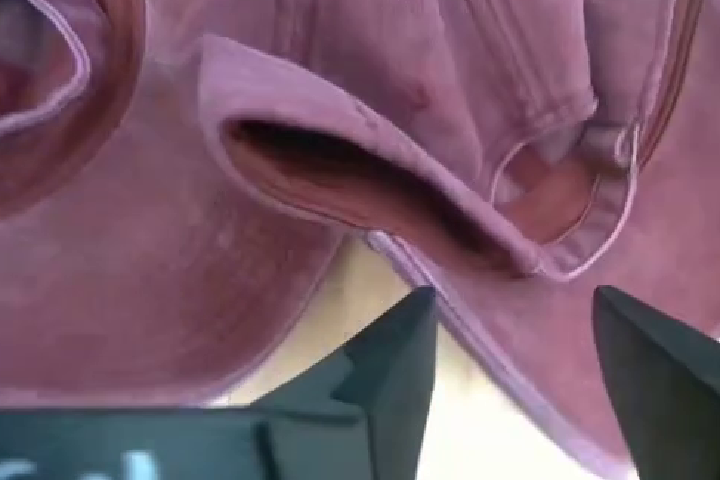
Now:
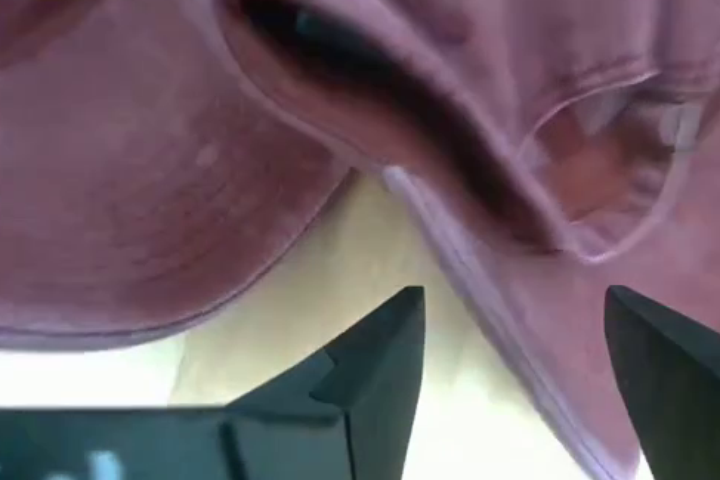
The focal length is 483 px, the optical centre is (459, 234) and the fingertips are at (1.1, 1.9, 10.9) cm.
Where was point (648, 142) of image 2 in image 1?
[606, 166]
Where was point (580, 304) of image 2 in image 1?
[560, 318]
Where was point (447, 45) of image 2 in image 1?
[412, 111]
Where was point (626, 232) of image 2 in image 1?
[595, 247]
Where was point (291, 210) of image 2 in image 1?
[302, 274]
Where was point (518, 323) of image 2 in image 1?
[503, 346]
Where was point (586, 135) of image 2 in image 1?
[549, 163]
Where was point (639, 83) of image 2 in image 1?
[588, 116]
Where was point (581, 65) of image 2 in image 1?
[534, 108]
